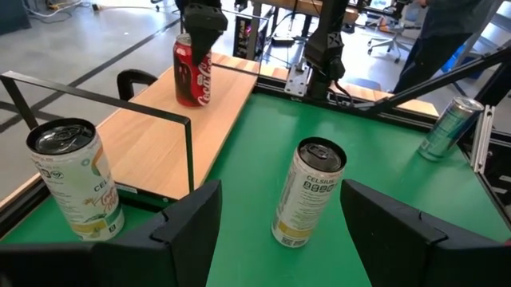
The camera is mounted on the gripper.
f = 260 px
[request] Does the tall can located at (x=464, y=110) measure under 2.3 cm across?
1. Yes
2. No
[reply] 2. No
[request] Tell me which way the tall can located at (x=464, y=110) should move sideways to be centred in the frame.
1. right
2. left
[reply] 2. left
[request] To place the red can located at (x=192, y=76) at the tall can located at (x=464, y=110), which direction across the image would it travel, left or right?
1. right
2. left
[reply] 1. right
